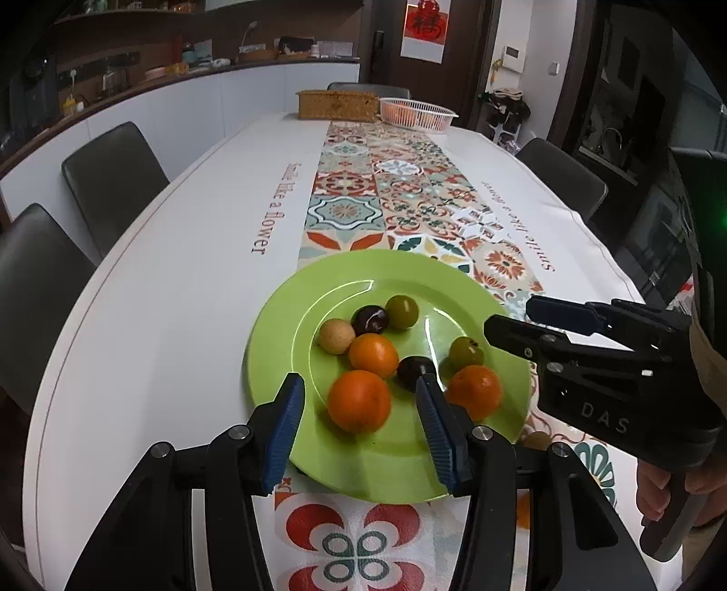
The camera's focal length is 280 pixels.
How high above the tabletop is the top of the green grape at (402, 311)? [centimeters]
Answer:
3.0
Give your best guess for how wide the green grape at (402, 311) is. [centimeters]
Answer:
2.5
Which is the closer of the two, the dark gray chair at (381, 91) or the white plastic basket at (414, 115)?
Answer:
white plastic basket
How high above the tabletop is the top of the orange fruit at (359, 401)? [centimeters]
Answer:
4.0
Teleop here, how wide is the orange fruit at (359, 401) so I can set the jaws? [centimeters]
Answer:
3.7
